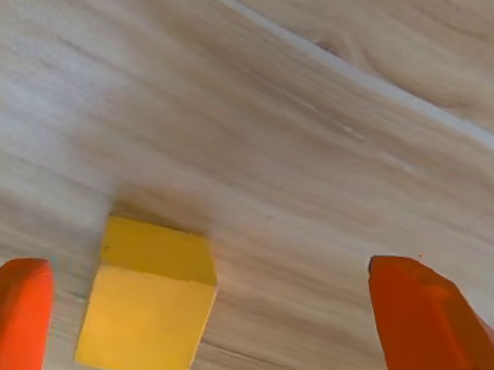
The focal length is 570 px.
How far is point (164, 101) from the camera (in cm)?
19.1
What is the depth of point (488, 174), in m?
0.208
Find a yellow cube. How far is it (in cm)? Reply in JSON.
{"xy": [152, 294], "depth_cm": 17.6}
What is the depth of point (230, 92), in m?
0.191
